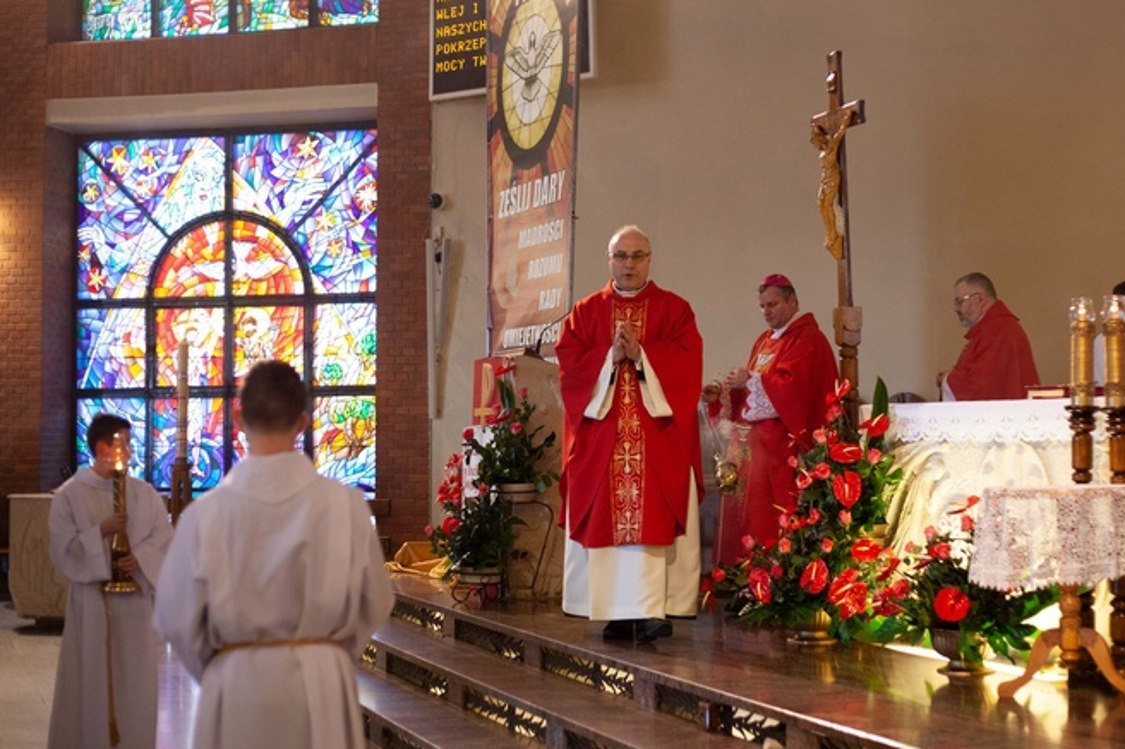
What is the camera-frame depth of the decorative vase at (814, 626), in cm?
634.0
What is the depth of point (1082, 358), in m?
5.262
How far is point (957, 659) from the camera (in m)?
5.383
